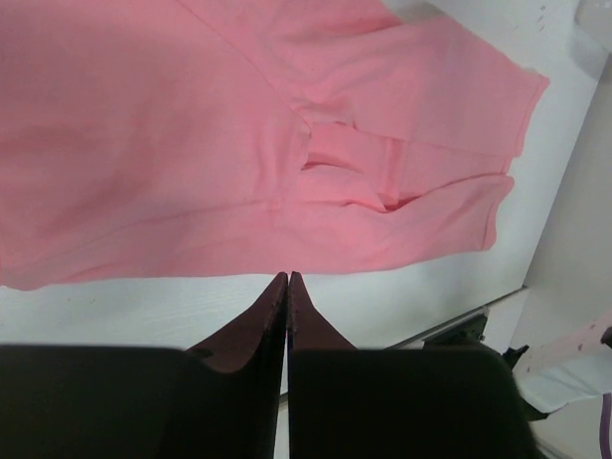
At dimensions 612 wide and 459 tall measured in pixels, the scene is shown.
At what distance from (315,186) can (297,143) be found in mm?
39

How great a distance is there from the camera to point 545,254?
75.4 cm

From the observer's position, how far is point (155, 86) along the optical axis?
20.1cm

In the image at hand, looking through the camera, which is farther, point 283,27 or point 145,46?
point 283,27

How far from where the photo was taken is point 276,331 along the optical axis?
90mm

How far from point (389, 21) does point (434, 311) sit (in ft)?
1.22

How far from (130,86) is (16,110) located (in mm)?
50

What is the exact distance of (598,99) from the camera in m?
0.67

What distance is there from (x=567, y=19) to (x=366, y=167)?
382mm

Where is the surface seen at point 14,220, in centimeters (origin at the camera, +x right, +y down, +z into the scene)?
(-13.6, -0.4, 18.0)

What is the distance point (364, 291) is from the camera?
0.39 metres

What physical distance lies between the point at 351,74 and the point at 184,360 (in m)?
0.28

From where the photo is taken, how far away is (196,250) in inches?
9.84

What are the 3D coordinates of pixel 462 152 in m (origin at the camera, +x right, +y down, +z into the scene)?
(0.171, -0.084, 0.428)

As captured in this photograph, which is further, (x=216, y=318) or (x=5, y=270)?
(x=216, y=318)

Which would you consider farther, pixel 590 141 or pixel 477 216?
pixel 590 141

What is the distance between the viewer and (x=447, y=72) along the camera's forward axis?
1.180 feet

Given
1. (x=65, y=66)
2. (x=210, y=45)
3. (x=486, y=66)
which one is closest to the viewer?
(x=65, y=66)

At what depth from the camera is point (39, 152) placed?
6.98 inches

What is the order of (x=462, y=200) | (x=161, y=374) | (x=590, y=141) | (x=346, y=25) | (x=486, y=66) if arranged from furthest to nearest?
(x=590, y=141) > (x=462, y=200) > (x=486, y=66) > (x=346, y=25) > (x=161, y=374)

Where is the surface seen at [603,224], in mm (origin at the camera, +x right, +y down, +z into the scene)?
(522, -10, 681)

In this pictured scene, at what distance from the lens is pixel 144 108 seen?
0.661ft

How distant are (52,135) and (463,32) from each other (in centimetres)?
34.4
